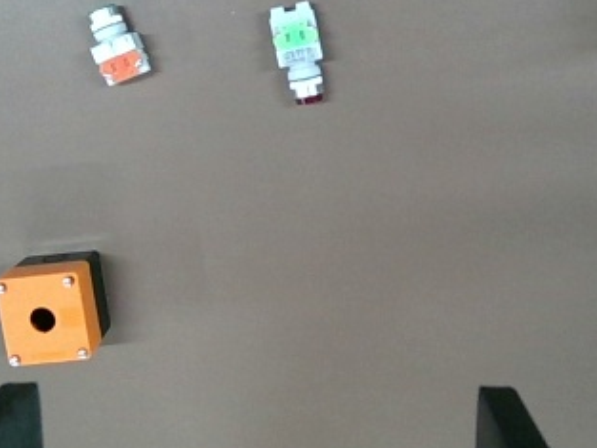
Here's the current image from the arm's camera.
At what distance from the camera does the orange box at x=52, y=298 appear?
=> 609 millimetres
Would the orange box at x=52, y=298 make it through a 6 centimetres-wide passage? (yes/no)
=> No
